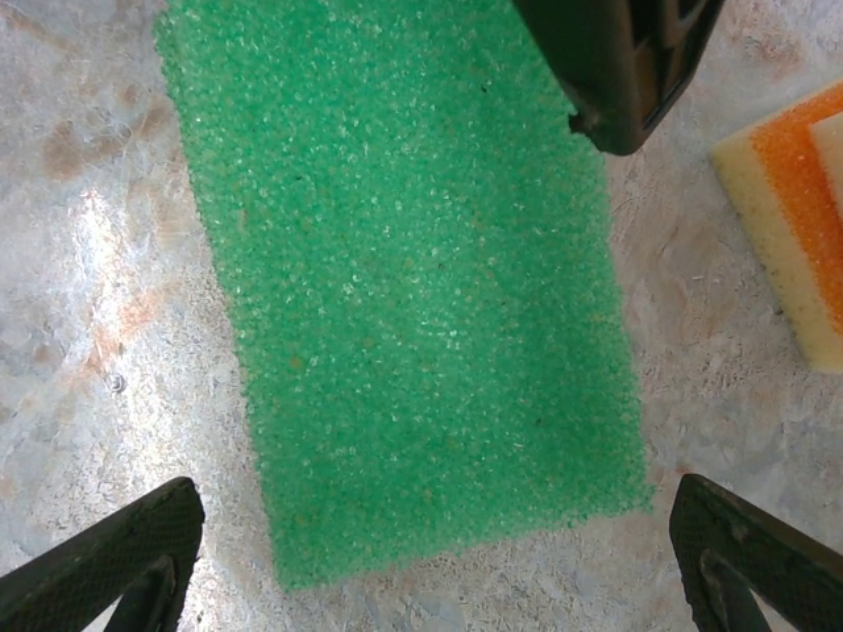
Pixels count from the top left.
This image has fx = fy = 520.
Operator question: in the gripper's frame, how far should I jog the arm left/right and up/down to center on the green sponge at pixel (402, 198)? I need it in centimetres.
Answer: Left: 0.8 cm, then up: 4.5 cm.
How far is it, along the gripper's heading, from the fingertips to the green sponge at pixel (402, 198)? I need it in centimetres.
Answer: ~5.2 cm.
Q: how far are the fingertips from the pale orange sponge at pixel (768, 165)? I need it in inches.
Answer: ~4.3 in.
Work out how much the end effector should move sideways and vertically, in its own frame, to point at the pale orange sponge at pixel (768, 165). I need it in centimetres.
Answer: Right: 7.9 cm, then up: 5.2 cm.
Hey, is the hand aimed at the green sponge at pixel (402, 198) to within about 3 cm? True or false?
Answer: False.
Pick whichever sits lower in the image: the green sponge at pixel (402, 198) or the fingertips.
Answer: The fingertips.
